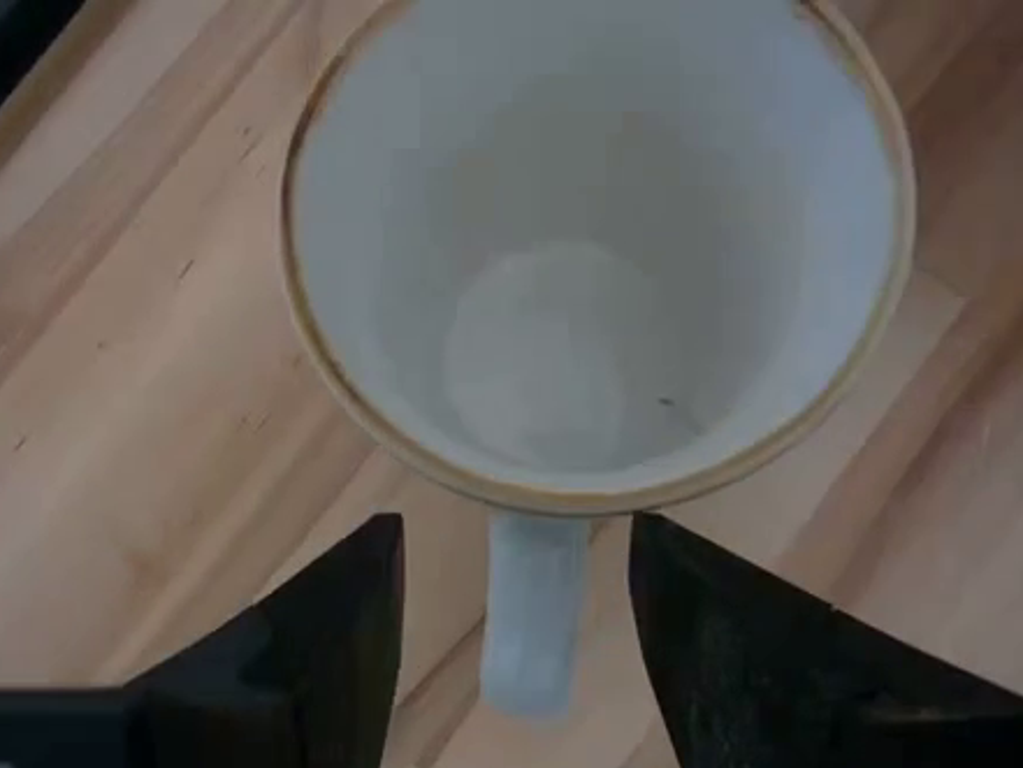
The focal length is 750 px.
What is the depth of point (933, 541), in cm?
21.3
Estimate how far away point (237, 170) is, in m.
0.249
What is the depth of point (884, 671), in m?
0.063
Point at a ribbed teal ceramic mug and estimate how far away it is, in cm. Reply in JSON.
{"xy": [599, 198], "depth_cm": 13.9}
